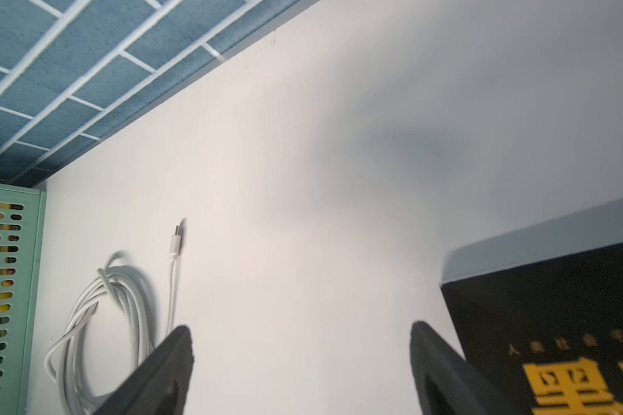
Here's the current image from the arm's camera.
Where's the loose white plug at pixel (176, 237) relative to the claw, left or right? left
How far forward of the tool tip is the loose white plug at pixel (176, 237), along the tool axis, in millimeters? 125 millimeters
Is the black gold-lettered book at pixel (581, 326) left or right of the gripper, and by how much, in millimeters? right: 111 millimeters
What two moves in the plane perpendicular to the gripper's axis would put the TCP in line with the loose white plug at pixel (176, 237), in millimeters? left: 99 millimeters and down: 63 millimeters
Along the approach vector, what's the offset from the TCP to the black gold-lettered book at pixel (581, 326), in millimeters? 10 millimeters
